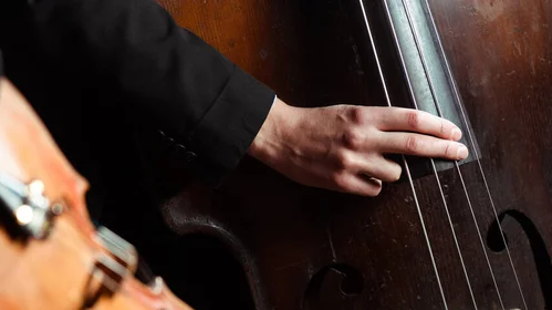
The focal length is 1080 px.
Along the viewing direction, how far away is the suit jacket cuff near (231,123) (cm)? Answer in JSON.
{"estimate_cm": 98.6}
